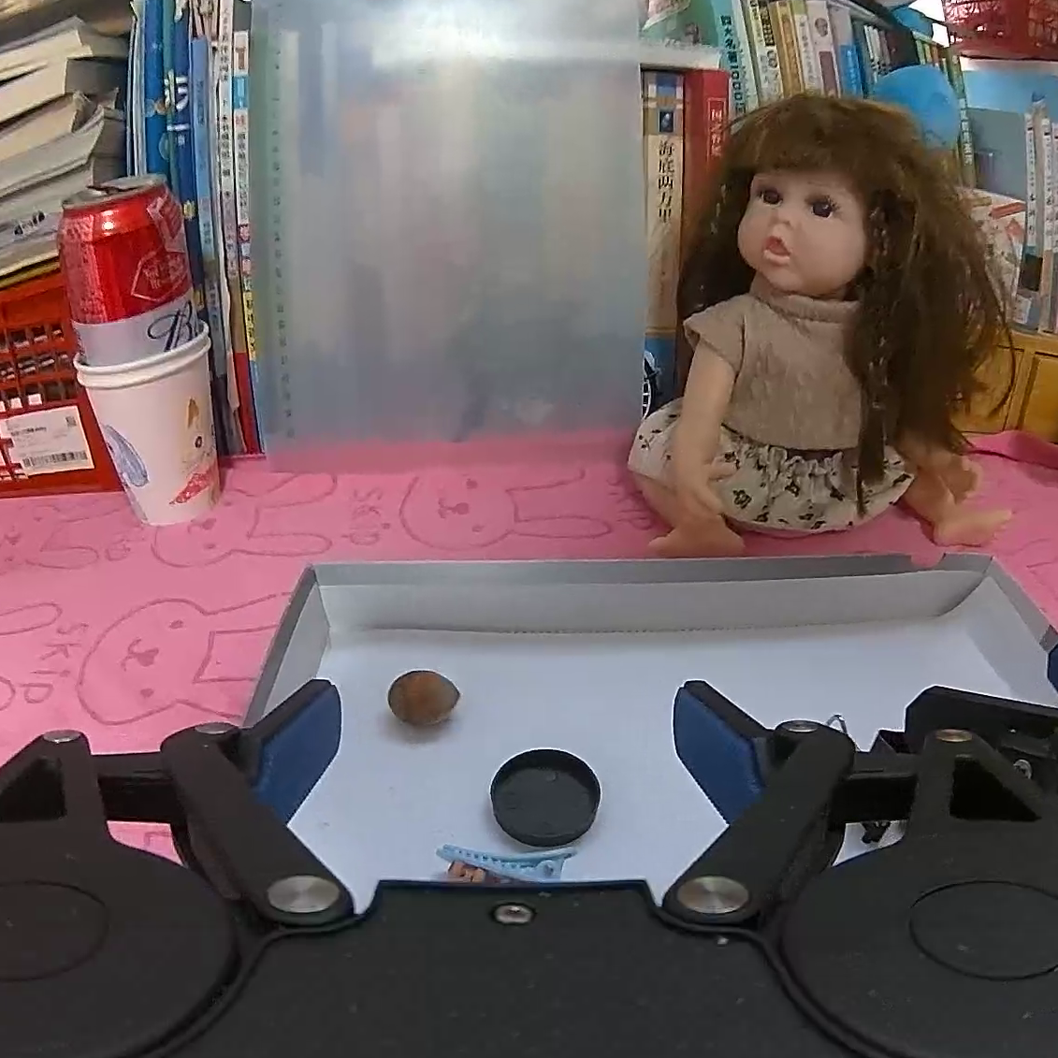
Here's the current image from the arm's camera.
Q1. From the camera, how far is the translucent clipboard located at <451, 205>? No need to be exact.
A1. Roughly 36 centimetres

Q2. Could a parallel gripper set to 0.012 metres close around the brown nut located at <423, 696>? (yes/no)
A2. No

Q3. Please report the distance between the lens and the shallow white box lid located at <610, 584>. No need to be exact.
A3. Roughly 26 centimetres

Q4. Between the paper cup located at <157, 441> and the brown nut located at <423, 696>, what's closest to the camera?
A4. The brown nut

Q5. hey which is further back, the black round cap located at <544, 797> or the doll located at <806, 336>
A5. The doll

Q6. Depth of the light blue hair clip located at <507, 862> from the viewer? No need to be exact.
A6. Roughly 17 centimetres

